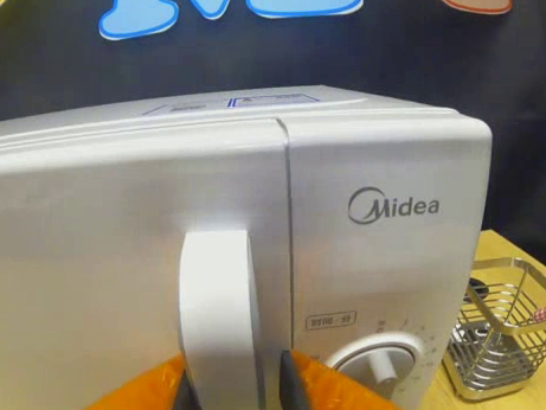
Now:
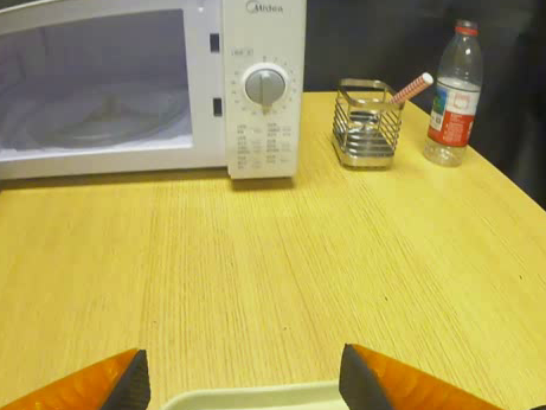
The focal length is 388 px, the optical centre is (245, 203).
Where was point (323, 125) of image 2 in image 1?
hidden
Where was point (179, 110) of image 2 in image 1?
hidden
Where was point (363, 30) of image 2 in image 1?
hidden
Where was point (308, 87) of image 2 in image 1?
hidden
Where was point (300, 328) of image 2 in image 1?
out of view
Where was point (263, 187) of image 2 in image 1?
out of view
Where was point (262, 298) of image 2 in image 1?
out of view
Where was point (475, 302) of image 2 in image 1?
out of view
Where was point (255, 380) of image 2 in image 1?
out of view
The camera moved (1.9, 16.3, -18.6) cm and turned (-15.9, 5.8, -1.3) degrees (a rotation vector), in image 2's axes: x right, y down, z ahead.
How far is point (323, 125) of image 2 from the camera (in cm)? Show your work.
In image 1: hidden, so can't triangulate
Estimated depth ≈ 57.4 cm
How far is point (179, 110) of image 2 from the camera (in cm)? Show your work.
In image 1: hidden, so can't triangulate
Estimated depth ≈ 40.8 cm
